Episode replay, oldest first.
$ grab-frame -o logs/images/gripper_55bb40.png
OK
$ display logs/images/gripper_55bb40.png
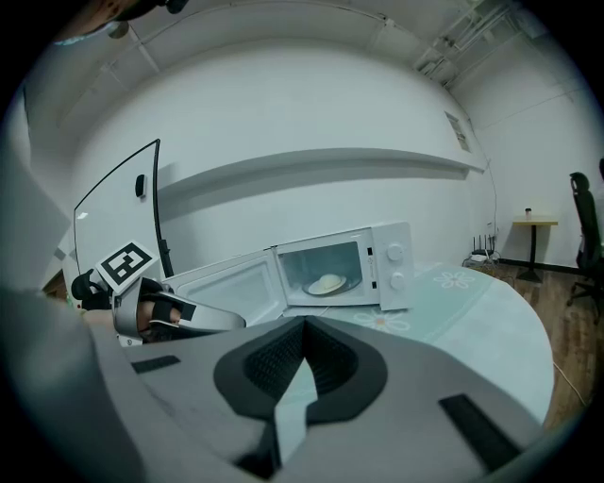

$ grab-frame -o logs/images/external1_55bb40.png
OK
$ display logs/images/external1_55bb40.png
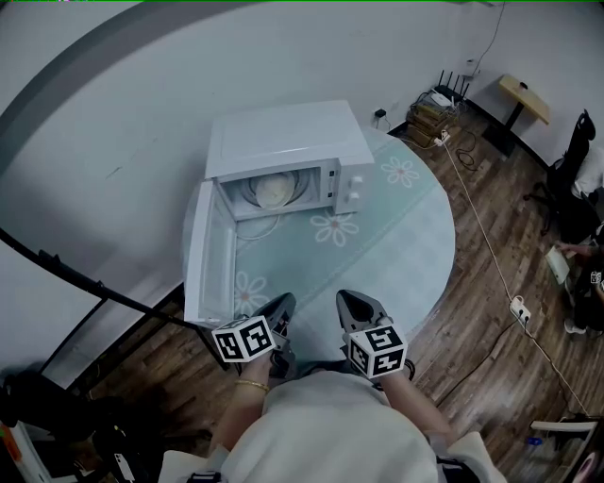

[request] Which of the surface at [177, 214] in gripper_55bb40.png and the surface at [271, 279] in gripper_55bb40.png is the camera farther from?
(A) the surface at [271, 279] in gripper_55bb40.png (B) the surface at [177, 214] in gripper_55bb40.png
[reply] (B) the surface at [177, 214] in gripper_55bb40.png
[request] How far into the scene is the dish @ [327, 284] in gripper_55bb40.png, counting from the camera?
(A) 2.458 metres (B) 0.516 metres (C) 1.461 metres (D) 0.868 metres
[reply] (B) 0.516 metres
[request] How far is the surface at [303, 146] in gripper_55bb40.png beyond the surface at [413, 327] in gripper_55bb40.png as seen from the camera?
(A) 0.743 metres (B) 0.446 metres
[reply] (B) 0.446 metres
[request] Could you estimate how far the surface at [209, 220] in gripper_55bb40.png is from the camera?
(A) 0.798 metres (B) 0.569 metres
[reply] (A) 0.798 metres
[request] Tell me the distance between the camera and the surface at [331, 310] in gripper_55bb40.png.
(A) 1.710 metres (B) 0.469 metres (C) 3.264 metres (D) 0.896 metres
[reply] (B) 0.469 metres
